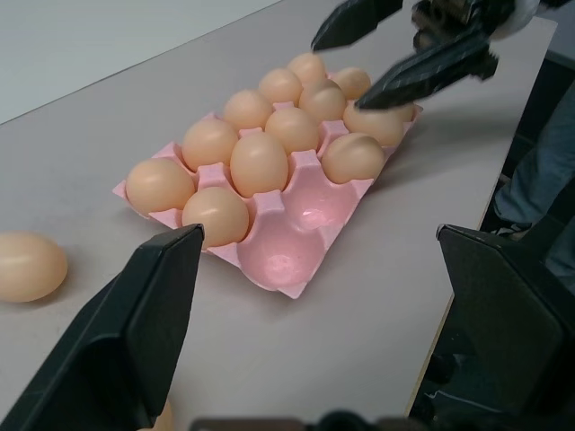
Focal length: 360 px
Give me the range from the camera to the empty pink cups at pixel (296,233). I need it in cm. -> around 21.5 centimetres
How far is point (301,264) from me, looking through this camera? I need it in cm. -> around 20.8 centimetres
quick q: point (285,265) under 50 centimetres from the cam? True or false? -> true
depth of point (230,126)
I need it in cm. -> around 24.7 centimetres
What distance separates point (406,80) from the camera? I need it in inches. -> around 7.5 inches
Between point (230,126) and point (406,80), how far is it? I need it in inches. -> around 4.7 inches
